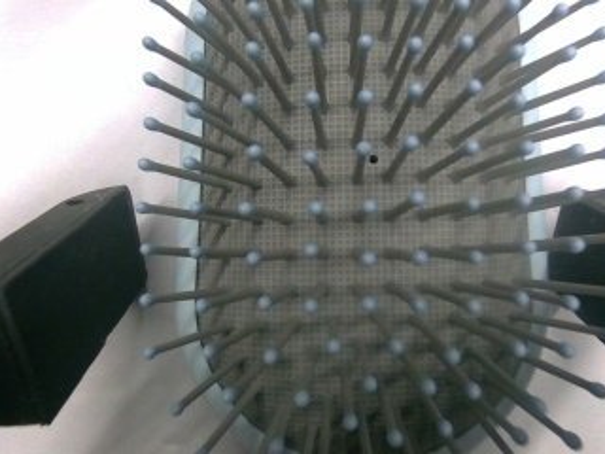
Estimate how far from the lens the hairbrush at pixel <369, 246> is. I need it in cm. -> approx. 7.0 centimeters
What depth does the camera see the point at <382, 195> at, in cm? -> approx. 7.5 centimeters
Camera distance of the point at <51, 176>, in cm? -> approx. 9.7 centimeters
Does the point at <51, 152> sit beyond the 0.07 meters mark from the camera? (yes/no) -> yes
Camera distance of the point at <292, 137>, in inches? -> approx. 3.0 inches
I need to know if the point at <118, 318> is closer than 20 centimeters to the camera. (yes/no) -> yes
